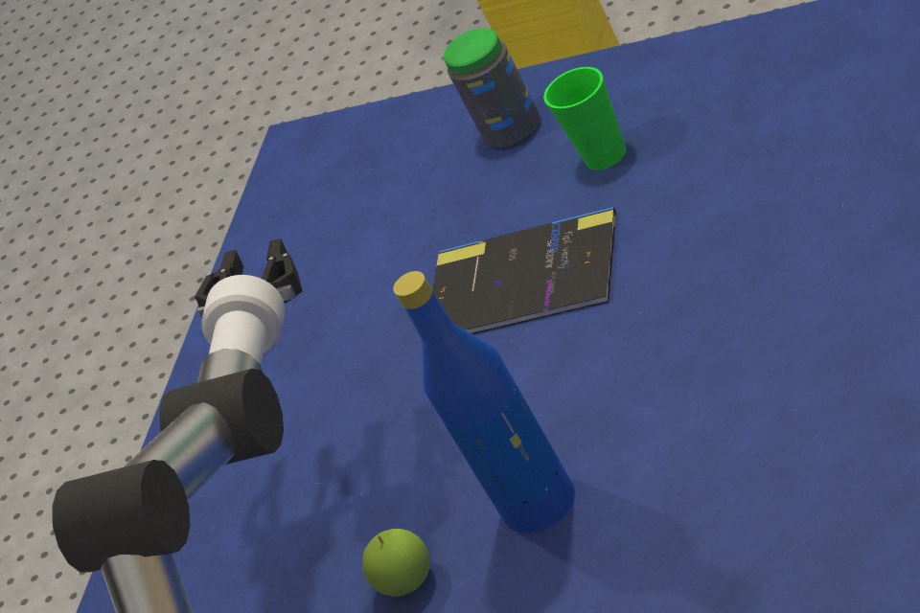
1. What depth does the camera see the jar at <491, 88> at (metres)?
2.33 meters
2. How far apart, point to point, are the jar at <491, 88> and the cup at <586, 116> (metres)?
0.15 meters
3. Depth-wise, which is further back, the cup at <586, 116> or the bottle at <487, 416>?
the cup
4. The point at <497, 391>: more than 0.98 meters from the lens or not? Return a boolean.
true
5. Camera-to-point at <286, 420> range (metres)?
2.19 meters
